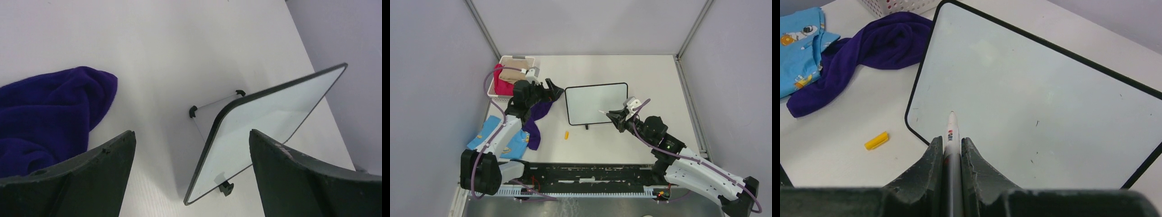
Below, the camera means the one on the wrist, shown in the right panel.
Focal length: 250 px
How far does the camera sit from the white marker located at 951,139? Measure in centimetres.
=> 15.3 centimetres
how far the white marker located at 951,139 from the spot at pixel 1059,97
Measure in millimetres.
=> 164 millimetres
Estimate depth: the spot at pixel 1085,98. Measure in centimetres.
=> 26.2 centimetres
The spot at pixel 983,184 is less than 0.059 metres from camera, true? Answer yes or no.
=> no
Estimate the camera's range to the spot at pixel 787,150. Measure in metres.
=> 0.400 metres
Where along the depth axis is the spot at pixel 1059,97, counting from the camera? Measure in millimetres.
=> 276 millimetres
